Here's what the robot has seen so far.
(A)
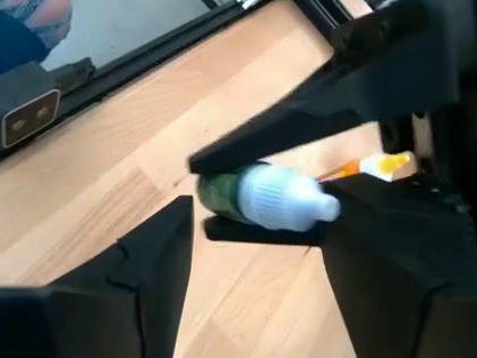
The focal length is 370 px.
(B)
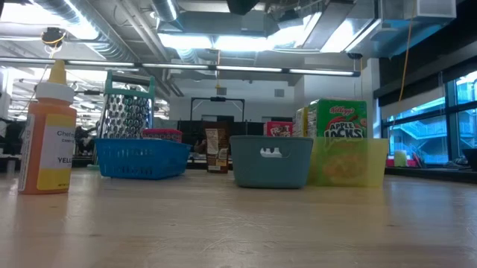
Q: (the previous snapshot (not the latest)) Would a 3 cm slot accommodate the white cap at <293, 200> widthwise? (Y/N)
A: Y
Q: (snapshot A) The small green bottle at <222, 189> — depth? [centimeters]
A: roughly 10.9 cm
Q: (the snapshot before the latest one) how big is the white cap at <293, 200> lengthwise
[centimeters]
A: roughly 2.6 cm
